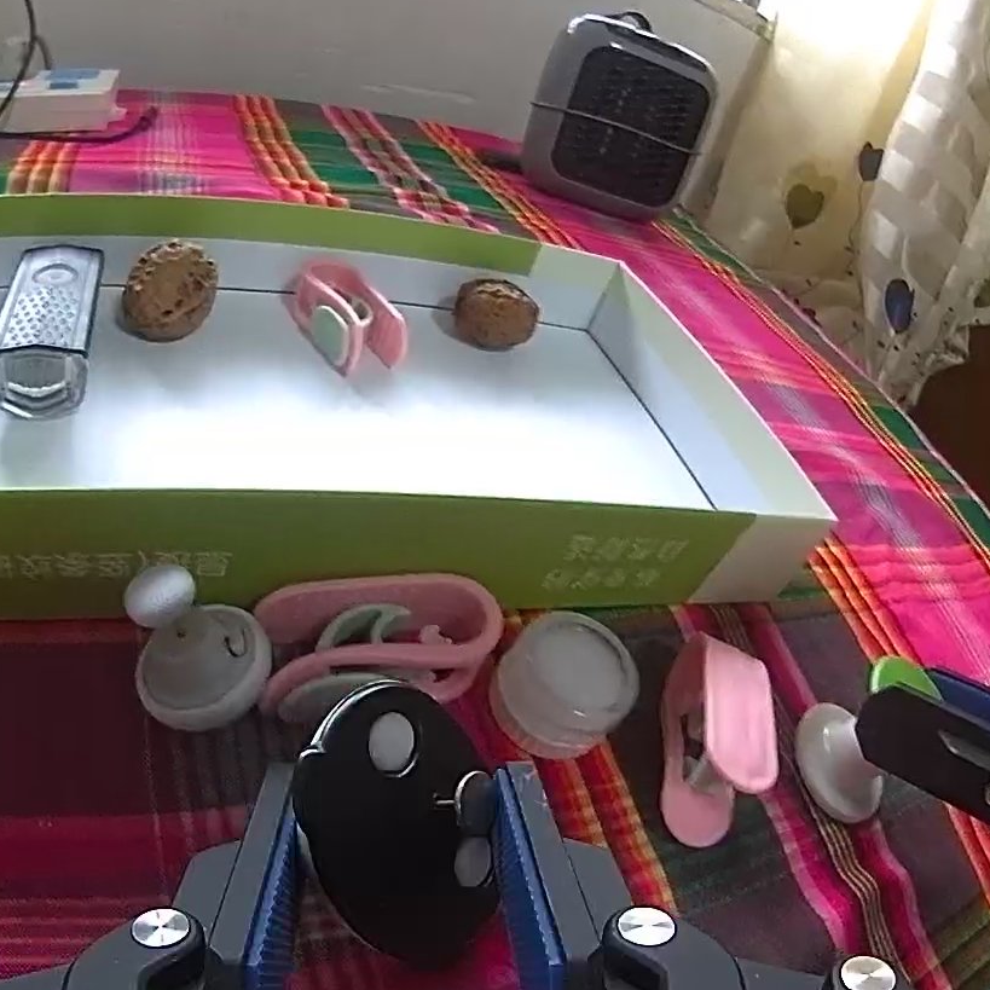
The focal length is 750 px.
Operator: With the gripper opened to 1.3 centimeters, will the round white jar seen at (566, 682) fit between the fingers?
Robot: no
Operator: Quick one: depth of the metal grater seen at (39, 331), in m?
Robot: 0.162 meters
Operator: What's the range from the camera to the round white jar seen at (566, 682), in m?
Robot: 0.144 meters
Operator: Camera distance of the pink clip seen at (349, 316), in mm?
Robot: 212 millimeters
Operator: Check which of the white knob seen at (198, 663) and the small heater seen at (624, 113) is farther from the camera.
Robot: the small heater
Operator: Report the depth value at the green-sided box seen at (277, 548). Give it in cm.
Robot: 13.7 centimeters
